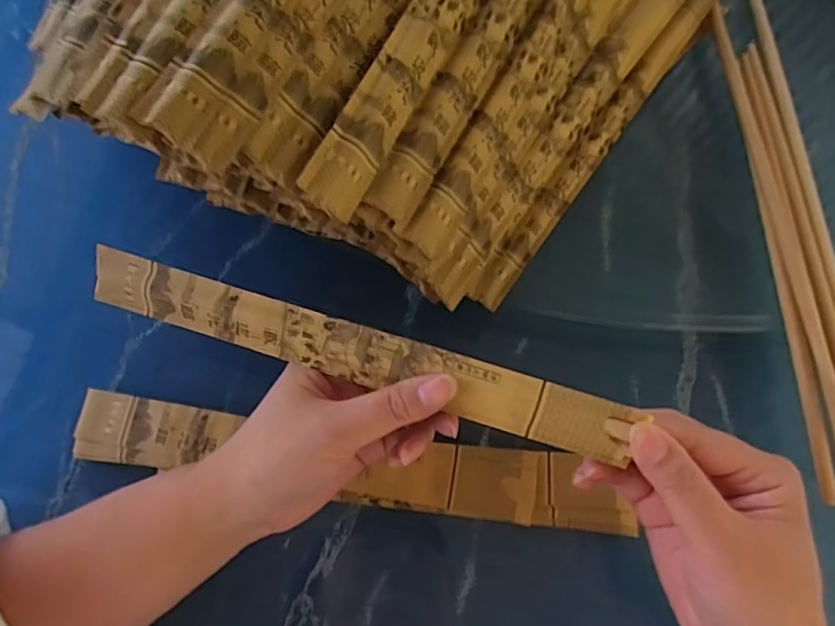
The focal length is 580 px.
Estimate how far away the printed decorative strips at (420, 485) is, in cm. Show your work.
Edge pixels: (75, 427), (625, 502)
Physical size ≈ 31.7 cm
Size in pixels = √((625 − 75)² + (502 − 427)²) = 555 px
Depth = focal length × physical size / size in pixels = 580 × 31.7 / 555 = 33.1 cm
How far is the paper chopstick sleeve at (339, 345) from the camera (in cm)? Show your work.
Edge pixels: (97, 271), (628, 437)
Physical size ≈ 25.0 cm
Size in pixels = √((628 − 97)² + (437 − 271)²) = 556 px
Depth = focal length × physical size / size in pixels = 580 × 25.0 / 556 = 26.1 cm
